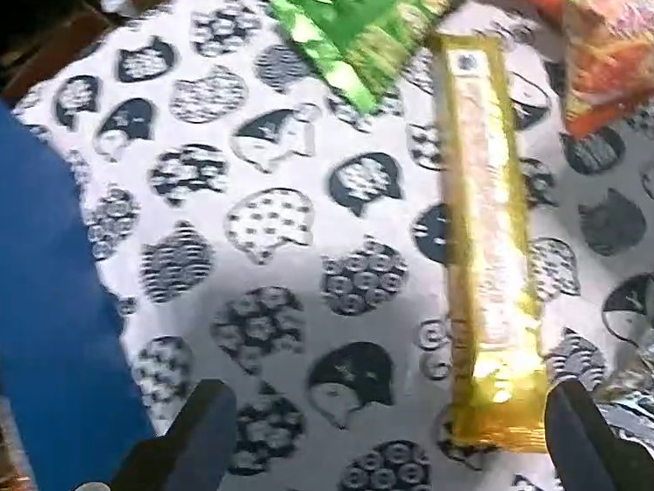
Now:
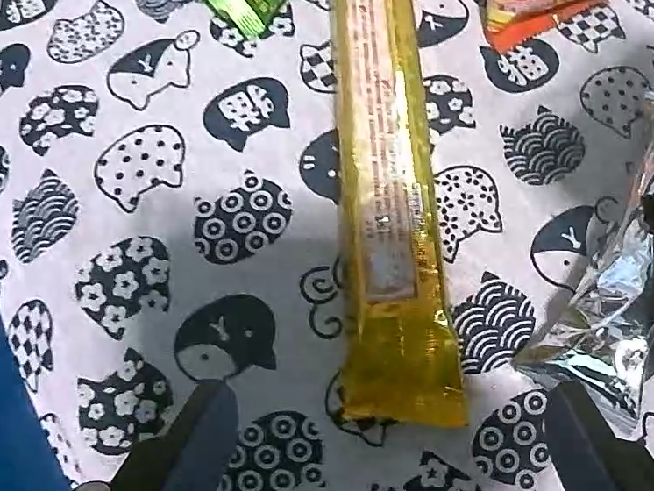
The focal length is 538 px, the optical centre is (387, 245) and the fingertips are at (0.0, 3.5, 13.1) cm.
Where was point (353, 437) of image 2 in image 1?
[457, 463]
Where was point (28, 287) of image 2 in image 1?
[162, 324]
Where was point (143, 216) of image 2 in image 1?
[275, 268]
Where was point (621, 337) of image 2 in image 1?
out of view
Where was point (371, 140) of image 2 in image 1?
[481, 217]
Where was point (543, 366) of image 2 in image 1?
[614, 405]
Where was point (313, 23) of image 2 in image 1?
[418, 105]
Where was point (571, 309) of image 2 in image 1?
[635, 359]
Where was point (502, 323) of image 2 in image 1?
[579, 370]
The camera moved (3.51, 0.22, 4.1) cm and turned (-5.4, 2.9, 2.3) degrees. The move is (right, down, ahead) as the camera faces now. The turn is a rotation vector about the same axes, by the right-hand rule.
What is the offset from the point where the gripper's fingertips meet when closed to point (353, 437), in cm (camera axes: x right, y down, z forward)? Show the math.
In image 1: (457, 463)
Lens distortion: too large to triangulate
Estimated depth: about 18.8 cm
Right of the camera: about -1.2 cm
Down from the camera: about 7.0 cm
Offset = (right, down, depth) - fingertips = (-1.2, 7.0, 18.8) - (0.0, 3.5, 13.1) = (-1.2, 3.5, 5.7) cm
Would the fingertips close on that exact spot? no
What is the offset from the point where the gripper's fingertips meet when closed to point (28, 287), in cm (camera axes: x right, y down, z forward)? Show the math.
In image 1: (162, 324)
Lens distortion: too large to triangulate
Estimated depth: about 18.9 cm
Right of the camera: about -15.1 cm
Down from the camera: about 1.7 cm
Offset = (right, down, depth) - fingertips = (-15.1, 1.7, 18.9) - (0.0, 3.5, 13.1) = (-15.1, -1.8, 5.8) cm
Would the fingertips close on that exact spot? no
